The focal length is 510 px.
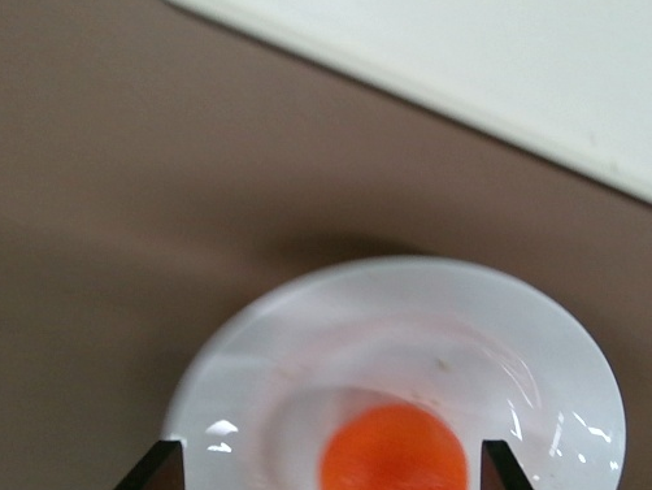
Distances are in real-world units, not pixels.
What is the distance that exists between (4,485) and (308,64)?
0.268 metres

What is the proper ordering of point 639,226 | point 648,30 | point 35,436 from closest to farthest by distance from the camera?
point 648,30
point 639,226
point 35,436

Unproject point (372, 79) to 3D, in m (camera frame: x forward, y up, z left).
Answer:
(0.219, 0.071, -0.020)

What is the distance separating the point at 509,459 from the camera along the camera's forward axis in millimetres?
129

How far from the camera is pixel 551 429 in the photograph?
24.8cm

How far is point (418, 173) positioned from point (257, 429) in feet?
0.501

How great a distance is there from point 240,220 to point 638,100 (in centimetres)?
19.0

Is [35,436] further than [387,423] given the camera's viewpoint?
Yes

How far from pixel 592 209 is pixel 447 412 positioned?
4.99 inches

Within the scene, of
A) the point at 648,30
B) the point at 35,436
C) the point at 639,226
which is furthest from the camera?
the point at 35,436

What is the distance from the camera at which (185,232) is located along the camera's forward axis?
0.787 feet

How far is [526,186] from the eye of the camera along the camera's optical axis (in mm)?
236

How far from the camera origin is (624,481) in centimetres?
28.7

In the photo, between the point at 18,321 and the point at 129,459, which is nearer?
the point at 18,321

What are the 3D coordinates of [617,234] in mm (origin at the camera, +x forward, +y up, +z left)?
(243, 5, -148)

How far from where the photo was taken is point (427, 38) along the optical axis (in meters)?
0.213

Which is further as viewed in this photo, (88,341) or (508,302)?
(88,341)

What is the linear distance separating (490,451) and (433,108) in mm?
148

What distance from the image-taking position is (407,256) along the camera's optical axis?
0.802 feet

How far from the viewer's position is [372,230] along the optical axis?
24.1 cm

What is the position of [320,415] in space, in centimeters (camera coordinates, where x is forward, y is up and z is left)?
(25.9, -8.8, 0.3)

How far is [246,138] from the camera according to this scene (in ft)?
0.750

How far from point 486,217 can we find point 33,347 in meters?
0.230
